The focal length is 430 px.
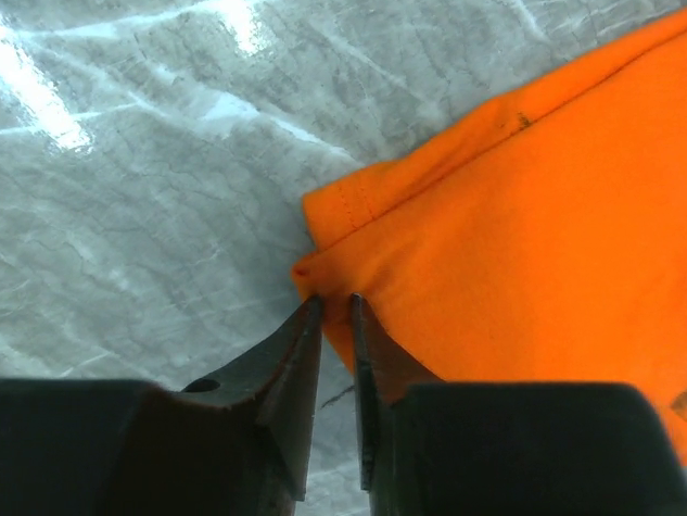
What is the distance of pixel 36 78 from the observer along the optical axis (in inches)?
4.40

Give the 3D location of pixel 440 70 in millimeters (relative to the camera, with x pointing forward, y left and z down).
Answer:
(138, -32, -61)

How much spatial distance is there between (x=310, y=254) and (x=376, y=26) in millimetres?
74

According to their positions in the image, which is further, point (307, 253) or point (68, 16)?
point (307, 253)

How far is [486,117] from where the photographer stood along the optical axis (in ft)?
0.443

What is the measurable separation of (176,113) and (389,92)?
65 millimetres

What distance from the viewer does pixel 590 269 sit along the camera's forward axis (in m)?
0.152

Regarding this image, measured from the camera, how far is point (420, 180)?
135 mm

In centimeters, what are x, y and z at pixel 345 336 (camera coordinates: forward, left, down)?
(15.1, -0.1, 2.7)

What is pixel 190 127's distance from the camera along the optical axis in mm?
125

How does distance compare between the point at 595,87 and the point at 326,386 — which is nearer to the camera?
the point at 595,87

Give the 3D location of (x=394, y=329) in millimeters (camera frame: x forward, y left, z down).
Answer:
(145, -17, 24)

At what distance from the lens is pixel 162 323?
5.63 inches

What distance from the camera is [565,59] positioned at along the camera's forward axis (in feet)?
0.486

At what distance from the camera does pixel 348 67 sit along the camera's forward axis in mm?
130

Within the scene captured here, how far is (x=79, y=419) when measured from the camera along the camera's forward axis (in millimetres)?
33

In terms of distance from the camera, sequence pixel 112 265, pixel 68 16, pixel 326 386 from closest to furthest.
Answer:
pixel 68 16 → pixel 112 265 → pixel 326 386

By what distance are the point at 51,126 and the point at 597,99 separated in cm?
16.4

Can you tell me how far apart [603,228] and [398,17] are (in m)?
0.100

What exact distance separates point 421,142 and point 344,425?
117 millimetres

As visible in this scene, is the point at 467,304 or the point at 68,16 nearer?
the point at 68,16

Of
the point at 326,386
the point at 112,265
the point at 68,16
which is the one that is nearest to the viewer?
the point at 68,16
